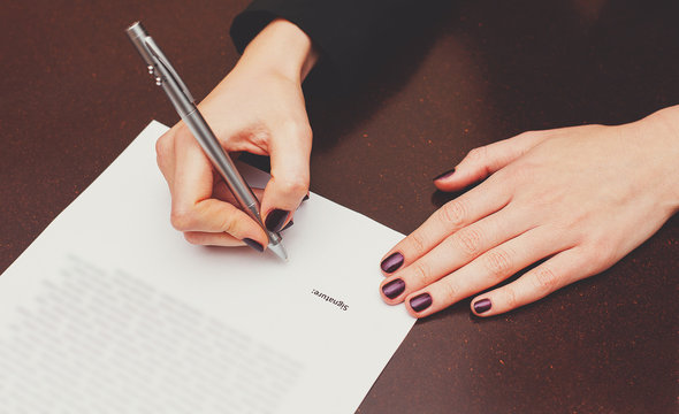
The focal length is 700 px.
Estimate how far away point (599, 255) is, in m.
0.370
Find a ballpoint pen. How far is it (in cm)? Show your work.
Location: (200, 128)
Edges: (134, 24), (285, 259)
Span in the image = sqrt((285 - 134)^2 + (259 - 24)^2) = 279 px
Real span: about 13.2 cm
Distance = focal length * real span / span in the image = 700 * 13.2 / 279 = 33.1 cm
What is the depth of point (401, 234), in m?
0.392
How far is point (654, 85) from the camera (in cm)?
43.5
